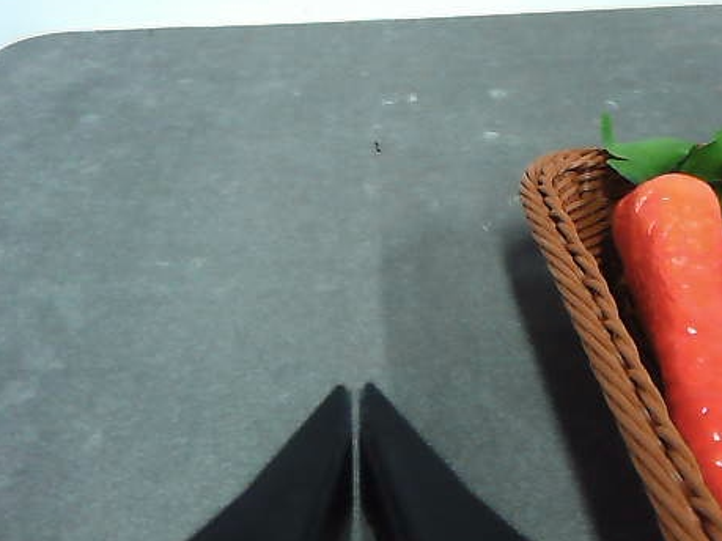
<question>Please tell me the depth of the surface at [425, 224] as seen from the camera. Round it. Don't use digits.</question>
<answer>forty centimetres</answer>
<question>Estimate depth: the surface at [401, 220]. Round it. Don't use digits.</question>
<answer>forty centimetres</answer>
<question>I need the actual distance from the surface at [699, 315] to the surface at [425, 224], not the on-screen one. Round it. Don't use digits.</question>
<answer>eighteen centimetres</answer>
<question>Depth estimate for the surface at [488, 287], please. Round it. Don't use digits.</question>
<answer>thirty-five centimetres</answer>
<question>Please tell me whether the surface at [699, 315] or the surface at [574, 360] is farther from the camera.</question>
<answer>the surface at [574, 360]</answer>
